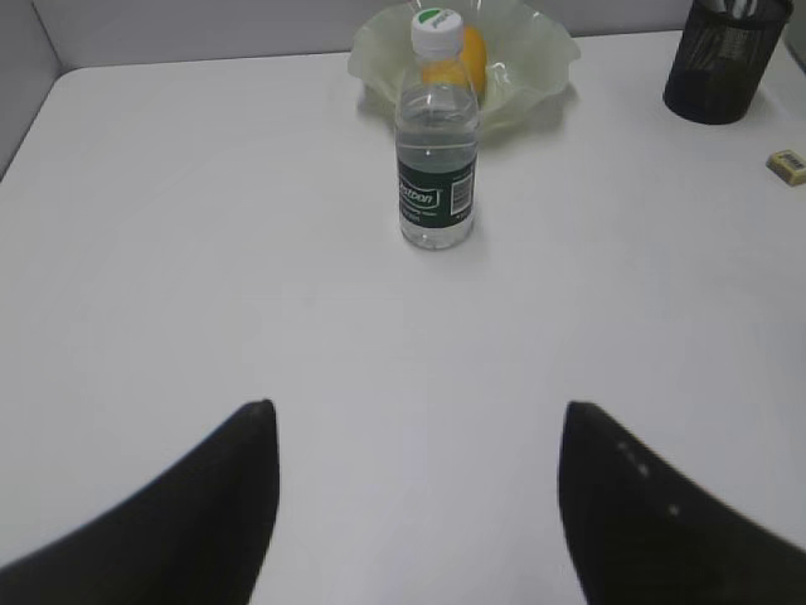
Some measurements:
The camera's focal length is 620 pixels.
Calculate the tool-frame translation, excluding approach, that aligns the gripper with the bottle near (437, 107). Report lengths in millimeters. It's 18 millimeters to the right and 35 millimeters up.
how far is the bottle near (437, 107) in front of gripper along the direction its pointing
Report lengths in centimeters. Approx. 31.9 centimeters.
